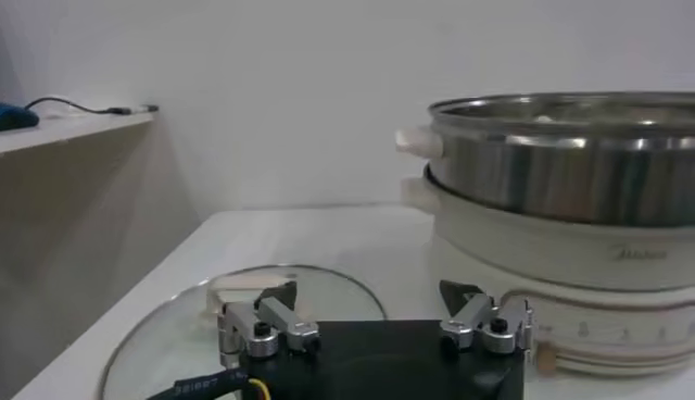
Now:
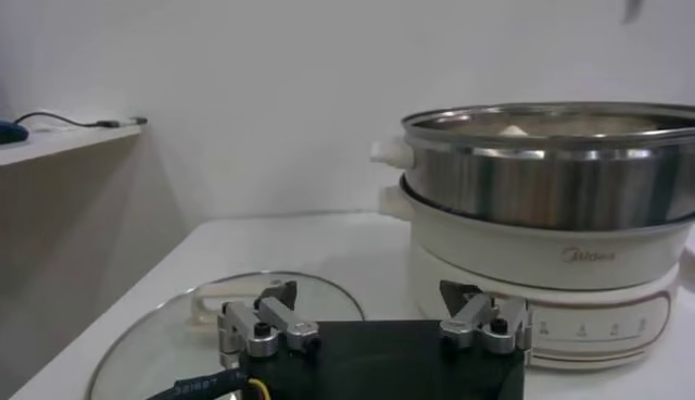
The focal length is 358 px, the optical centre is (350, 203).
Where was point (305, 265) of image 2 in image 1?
[323, 258]
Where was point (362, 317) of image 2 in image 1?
[381, 313]
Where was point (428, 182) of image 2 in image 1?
[458, 172]
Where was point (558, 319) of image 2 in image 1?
[598, 320]
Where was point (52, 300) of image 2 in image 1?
[65, 288]
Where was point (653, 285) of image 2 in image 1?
out of view
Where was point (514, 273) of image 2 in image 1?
[550, 271]
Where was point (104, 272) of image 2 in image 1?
[116, 261]
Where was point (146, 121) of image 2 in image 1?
[157, 108]
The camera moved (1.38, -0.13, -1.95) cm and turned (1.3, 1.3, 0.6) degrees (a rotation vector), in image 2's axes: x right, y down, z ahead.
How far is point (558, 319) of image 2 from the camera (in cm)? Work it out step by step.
Same point in image 1: (598, 320)
Lens distortion: small
Corrected for the turn = (598, 320) rotated by (-1.3, -1.3, -0.6) degrees = (589, 325)
Parallax in x = 589 - 558 = 31 px
Pixels from centre = 589 - 350 = 239 px
Depth = (focal length × move right - pixels from centre × move ahead) / parallax = (358 × 1.38 - 239 × (-1.95)) / 31 = (494.04 - (-466.05)) / 31 = 960.09 / 31 = 31.0 cm
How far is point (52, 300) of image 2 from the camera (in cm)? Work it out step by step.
Same point in image 1: (65, 288)
Lens distortion: small
Corrected for the turn = (65, 288) rotated by (-1.3, -1.3, -0.6) degrees = (51, 301)
Parallax in x = 51 - 52 = -1 px, too small to triangulate
Depth ≈ 84.7 cm
